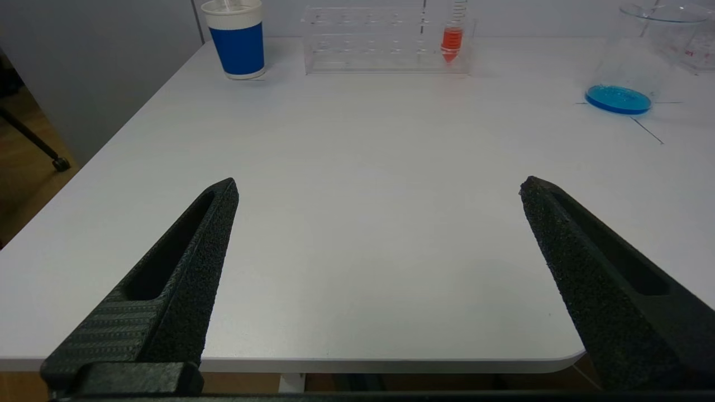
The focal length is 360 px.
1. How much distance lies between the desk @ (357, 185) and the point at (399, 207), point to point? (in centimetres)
About 4.7cm
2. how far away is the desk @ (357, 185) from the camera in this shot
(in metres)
About 0.329m
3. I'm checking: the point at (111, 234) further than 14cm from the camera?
Yes
